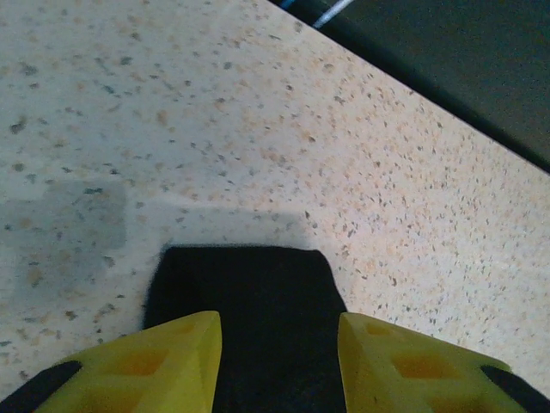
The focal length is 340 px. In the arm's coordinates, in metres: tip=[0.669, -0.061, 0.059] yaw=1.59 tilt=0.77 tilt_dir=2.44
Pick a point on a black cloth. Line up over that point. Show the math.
Black cloth: pixel (276, 297)
Where the gripper would land: (249, 315)
Offset right in the image: about 0.012 m
Offset up in the image: about 0.004 m
Image right, in the arm's axes = (cos(yaw), sin(yaw)) = (cos(1.59), sin(1.59)) = (-0.019, 1.000)
Image up, in the arm's axes = (-sin(yaw), cos(yaw)) = (-1.000, -0.019)
Move = offset right * image right + offset up * image up = 0.012 * (-0.019, 1.000) + 0.004 * (-1.000, -0.019) = (-0.004, 0.012) m
New position = tip + move = (0.669, -0.061) + (-0.004, 0.012) = (0.665, -0.049) m
Length of the move = sqrt((-0.004)^2 + 0.012^2) = 0.013 m
Lined up already (within 0.02 m)? 0.013 < 0.02, so yes
